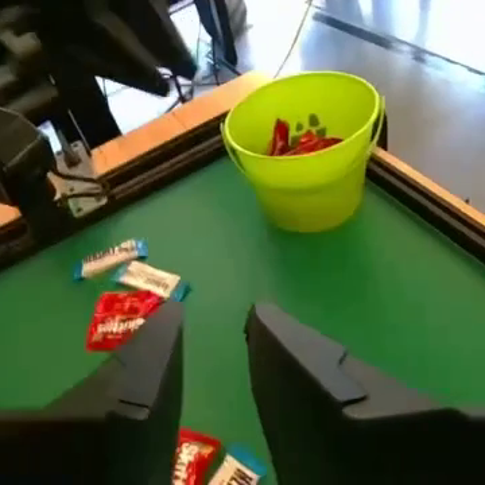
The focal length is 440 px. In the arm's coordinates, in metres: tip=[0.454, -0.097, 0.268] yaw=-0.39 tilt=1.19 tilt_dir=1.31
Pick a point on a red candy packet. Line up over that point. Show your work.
Red candy packet: at (125, 307)
Where the gripper would land: below the picture
Error right in the picture ≈ -0.150 m
Error up in the picture ≈ 0.223 m
Picture right, in the arm's axes = (cos(yaw), sin(yaw)) = (cos(-0.39), sin(-0.39)) = (0.925, -0.380)
Picture up, in the arm's axes = (-sin(yaw), cos(yaw)) = (0.380, 0.925)
Move = error right · picture right + error up · picture up = -0.150 · (0.925, -0.380) + 0.223 · (0.380, 0.925) = (-0.054, 0.263) m
Goal = tip + move = (0.454, -0.097) + (-0.054, 0.263) = (0.400, 0.166) m
Distance to move = √((-0.054)² + 0.263²) = 0.268 m
Lined up to begin with (within 0.02 m)? 0.268 ≥ 0.02, so no
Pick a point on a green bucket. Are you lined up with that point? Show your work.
Green bucket: at (309, 186)
Where the gripper would land: below the picture
Error right in the picture ≈ 0.058 m
Error up in the picture ≈ 0.264 m
Picture right, in the arm's axes = (cos(yaw), sin(yaw)) = (cos(-0.39), sin(-0.39)) = (0.925, -0.380)
Picture up, in the arm's axes = (-sin(yaw), cos(yaw)) = (0.380, 0.925)
Move = error right · picture right + error up · picture up = 0.058 · (0.925, -0.380) + 0.264 · (0.380, 0.925) = (0.154, 0.222) m
Goal = tip + move = (0.454, -0.097) + (0.154, 0.222) = (0.608, 0.125) m
Distance to move = √(0.154² + 0.222²) = 0.270 m
Lined up (within 0.02 m)? 0.270 ≥ 0.02, so no
